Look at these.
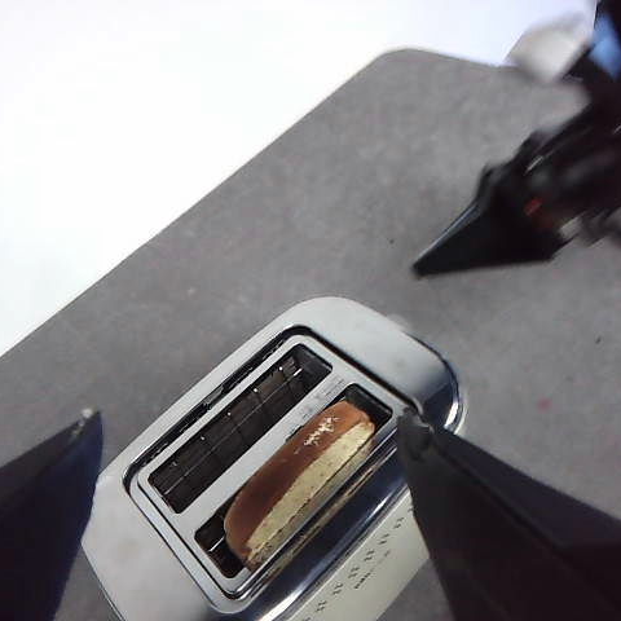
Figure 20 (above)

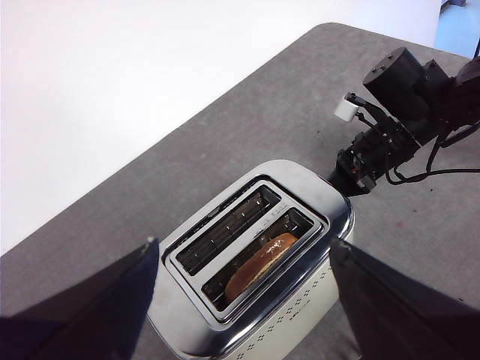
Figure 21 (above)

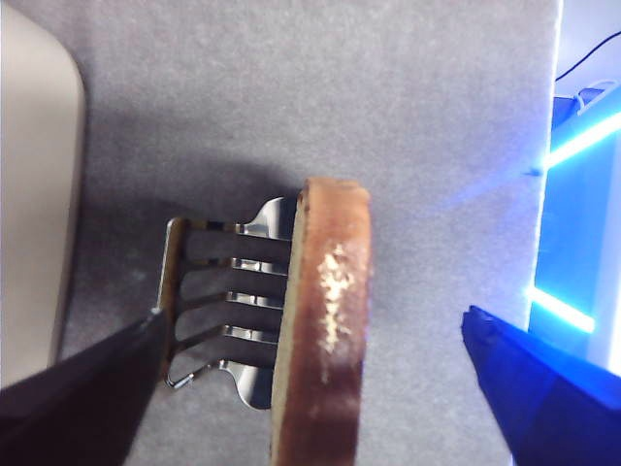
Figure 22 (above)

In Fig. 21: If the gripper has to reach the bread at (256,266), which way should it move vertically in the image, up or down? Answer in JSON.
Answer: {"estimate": "down"}
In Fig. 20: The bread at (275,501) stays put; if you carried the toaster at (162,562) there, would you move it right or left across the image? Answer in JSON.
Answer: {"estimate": "right"}
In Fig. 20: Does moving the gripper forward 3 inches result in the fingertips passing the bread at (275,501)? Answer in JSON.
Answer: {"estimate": false}
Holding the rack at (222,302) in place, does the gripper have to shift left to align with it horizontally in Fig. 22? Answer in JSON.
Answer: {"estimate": true}
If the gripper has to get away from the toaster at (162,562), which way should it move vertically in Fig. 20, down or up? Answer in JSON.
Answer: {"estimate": "up"}
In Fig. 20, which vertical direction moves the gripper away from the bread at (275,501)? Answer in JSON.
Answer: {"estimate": "up"}
